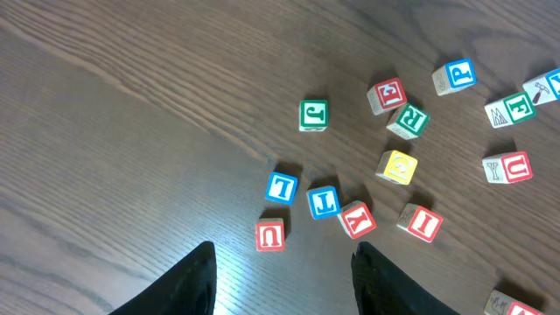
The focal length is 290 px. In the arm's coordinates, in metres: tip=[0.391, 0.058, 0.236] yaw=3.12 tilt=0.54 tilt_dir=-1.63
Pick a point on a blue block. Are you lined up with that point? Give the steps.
Blue block: at (283, 183)
Spot straight below the gripper: (276, 203)
Gap right in the picture ≈ 0.006 m
Gap up in the picture ≈ 0.024 m
Picture right, in the arm's axes = (cos(yaw), sin(yaw)) = (cos(3.12), sin(3.12)) = (-1.000, 0.022)
Picture up, in the arm's axes = (-sin(yaw), cos(yaw)) = (-0.022, -1.000)
Move = gap right * picture right + gap up * picture up = 0.006 * (-1.000, 0.022) + 0.024 * (-0.022, -1.000) = (-0.007, -0.024) m
New position = tip + move = (0.391, 0.058) + (-0.007, -0.024) = (0.384, 0.034) m
Distance to move = sqrt((-0.007)^2 + (-0.024)^2) = 0.025 m
Lined up (within 0.02 m)? 0.025 >= 0.02, so no
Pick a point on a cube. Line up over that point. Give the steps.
Cube: at (453, 77)
Spot straight below the gripper: (276, 203)
Gap right in the picture ≈ 0.197 m
Gap up in the picture ≈ 0.144 m
Picture right, in the arm's axes = (cos(yaw), sin(yaw)) = (cos(3.12), sin(3.12)) = (-1.000, 0.022)
Picture up, in the arm's axes = (-sin(yaw), cos(yaw)) = (-0.022, -1.000)
Move = gap right * picture right + gap up * picture up = 0.197 * (-1.000, 0.022) + 0.144 * (-0.022, -1.000) = (-0.200, -0.140) m
New position = tip + move = (0.391, 0.058) + (-0.200, -0.140) = (0.191, -0.082) m
Distance to move = sqrt((-0.200)^2 + (-0.140)^2) = 0.244 m
Lined up before the move (within 0.02 m)? 0.244 >= 0.02, so no
